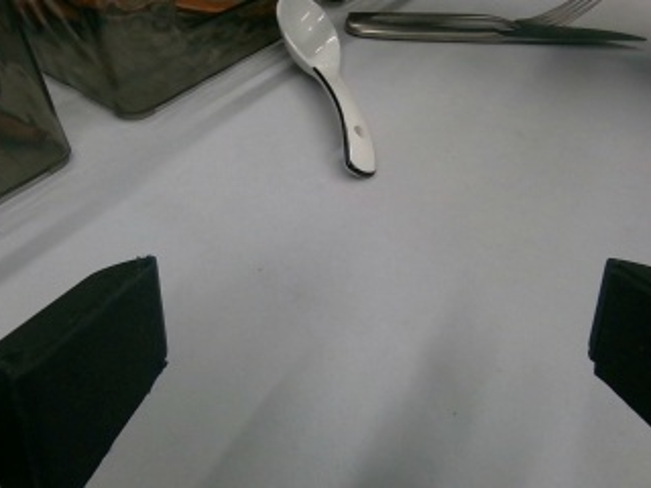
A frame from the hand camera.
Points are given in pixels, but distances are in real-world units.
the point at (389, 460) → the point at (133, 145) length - 6.5 inches
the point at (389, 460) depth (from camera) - 4.9 inches
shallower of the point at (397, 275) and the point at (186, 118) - the point at (397, 275)
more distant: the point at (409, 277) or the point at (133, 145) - the point at (133, 145)
